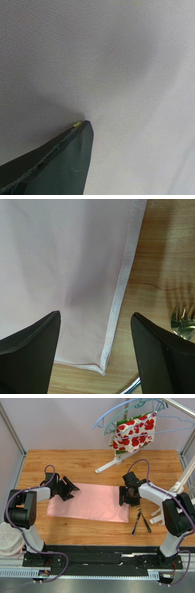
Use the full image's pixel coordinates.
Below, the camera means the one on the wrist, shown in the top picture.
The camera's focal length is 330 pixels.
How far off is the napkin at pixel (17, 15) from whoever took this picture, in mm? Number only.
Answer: 111
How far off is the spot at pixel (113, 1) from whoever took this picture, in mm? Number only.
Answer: 131
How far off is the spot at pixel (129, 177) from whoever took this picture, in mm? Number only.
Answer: 202
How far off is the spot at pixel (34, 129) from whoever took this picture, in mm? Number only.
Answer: 140
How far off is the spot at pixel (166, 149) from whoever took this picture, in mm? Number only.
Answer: 214
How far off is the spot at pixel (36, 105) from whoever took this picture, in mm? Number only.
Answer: 134
